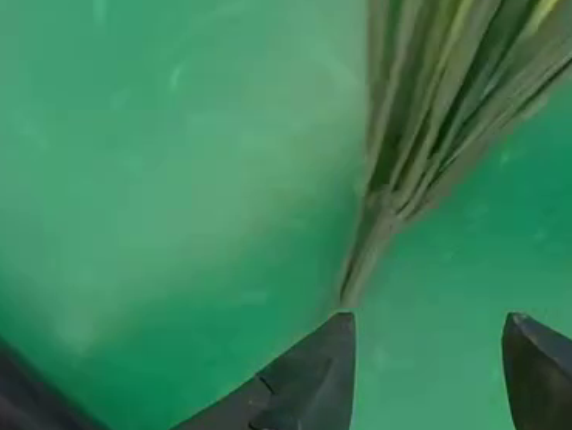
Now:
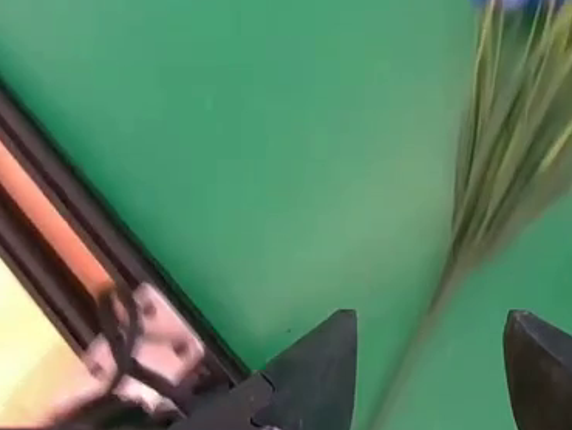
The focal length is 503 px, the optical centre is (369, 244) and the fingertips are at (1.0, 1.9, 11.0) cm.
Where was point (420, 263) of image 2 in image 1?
[319, 206]
